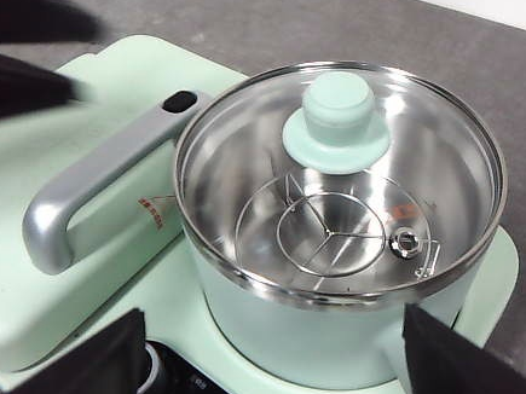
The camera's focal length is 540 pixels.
To land the fingertips on the lid at column 293, row 150, translate the gripper 0.01m right, 0.00m up and 0.13m forward.
Lining my fingers up with the chrome handle at column 73, row 189 takes a sideways move of 0.10m left.
The distance from the camera to the chrome handle at column 73, row 189 comes out to 0.28m.
